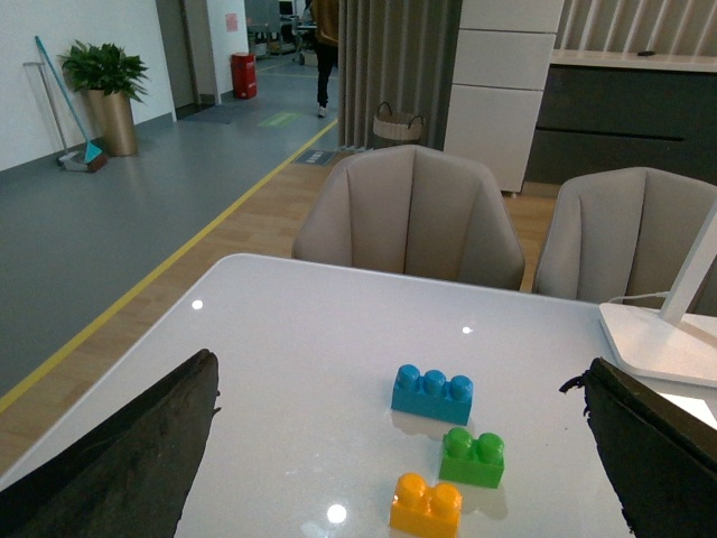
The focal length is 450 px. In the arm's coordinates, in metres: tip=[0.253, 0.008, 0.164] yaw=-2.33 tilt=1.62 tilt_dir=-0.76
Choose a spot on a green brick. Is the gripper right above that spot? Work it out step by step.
Green brick: pixel (472, 457)
Spot straight below the gripper: below the image
Gap right in the image: about 0.118 m
Gap up in the image: about 0.242 m
Image right, in the arm's axes = (cos(yaw), sin(yaw)) = (cos(-2.33), sin(-2.33)) = (-0.688, -0.725)
Image up, in the arm's axes = (-sin(yaw), cos(yaw)) = (0.725, -0.688)
Move = gap right * image right + gap up * image up = 0.118 * (-0.688, -0.725) + 0.242 * (0.725, -0.688) = (0.094, -0.252) m
Target = tip + move = (0.253, 0.008) + (0.094, -0.252) = (0.347, -0.244) m
Length of the move = sqrt(0.094^2 + (-0.252)^2) = 0.269 m
Lined up (within 0.02 m)? 0.269 >= 0.02, so no
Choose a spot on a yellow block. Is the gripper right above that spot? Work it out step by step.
Yellow block: pixel (426, 504)
Spot straight below the gripper: below the image
Gap right in the image: about 0.063 m
Gap up in the image: about 0.185 m
Image right, in the arm's axes = (cos(yaw), sin(yaw)) = (cos(-2.33), sin(-2.33)) = (-0.688, -0.725)
Image up, in the arm's axes = (-sin(yaw), cos(yaw)) = (0.725, -0.688)
Move = gap right * image right + gap up * image up = 0.063 * (-0.688, -0.725) + 0.185 * (0.725, -0.688) = (0.091, -0.173) m
Target = tip + move = (0.253, 0.008) + (0.091, -0.173) = (0.344, -0.165) m
Length of the move = sqrt(0.091^2 + (-0.173)^2) = 0.195 m
Lined up (within 0.02 m)? 0.195 >= 0.02, so no
